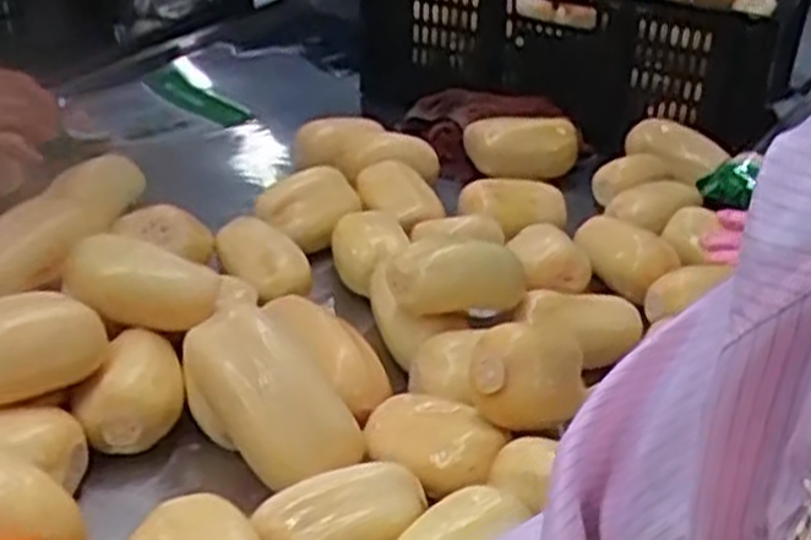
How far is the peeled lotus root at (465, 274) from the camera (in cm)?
88.0
